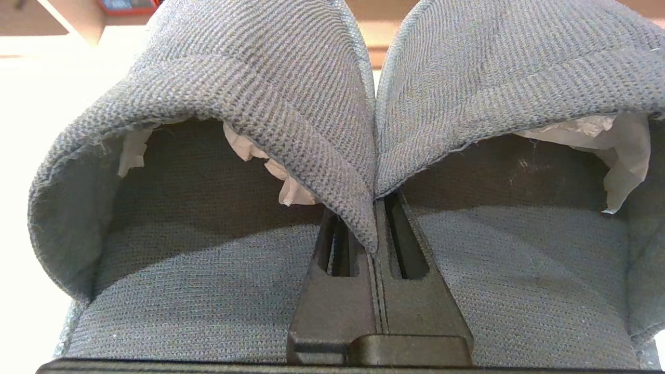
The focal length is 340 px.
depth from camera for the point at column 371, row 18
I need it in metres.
Looking through the camera, the point at column 371, row 18 is about 0.764 m away.
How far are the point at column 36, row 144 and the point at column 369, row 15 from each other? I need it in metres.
As the crow flies, the point at column 36, row 144 to the point at column 369, row 15 is 0.820 m.
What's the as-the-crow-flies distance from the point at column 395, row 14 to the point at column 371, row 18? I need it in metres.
The distance from the point at column 395, row 14 to the point at column 371, row 18 is 0.056 m.
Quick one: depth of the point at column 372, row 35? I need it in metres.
Judging by eye, the point at column 372, row 35 is 0.731 m from the camera.
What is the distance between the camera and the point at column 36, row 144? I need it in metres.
The distance from the camera to the point at column 36, row 144 is 0.763 m.
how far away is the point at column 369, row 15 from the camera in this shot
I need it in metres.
The depth at the point at column 369, row 15 is 0.771 m.
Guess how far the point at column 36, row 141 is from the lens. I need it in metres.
Relative to the camera, the point at column 36, row 141 sits at a depth of 0.765 m.
